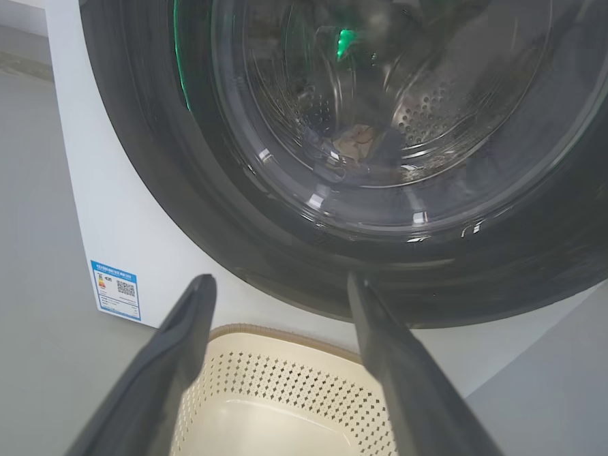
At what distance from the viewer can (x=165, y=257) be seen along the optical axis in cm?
39.6

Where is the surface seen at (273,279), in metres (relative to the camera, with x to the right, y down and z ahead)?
(-0.031, 0.053, 0.345)

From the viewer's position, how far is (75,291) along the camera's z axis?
1.727 feet

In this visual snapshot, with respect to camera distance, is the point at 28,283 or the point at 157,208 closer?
the point at 157,208

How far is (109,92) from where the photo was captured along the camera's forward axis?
234 mm

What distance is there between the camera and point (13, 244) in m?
0.545

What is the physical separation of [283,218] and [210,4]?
0.612ft

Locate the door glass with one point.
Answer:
(401, 105)

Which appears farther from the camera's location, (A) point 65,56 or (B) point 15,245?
(B) point 15,245

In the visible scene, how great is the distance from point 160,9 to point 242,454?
0.493 meters

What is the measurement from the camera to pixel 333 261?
336 mm

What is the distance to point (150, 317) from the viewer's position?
47.5 centimetres

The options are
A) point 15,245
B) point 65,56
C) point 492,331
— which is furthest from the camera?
point 15,245

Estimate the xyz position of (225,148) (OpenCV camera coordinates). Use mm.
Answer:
(-70, -71, 297)

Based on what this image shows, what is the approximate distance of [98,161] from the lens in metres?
0.330

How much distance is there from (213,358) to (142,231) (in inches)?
6.98

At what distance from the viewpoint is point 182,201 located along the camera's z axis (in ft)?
1.016

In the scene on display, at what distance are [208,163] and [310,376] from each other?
0.308 metres
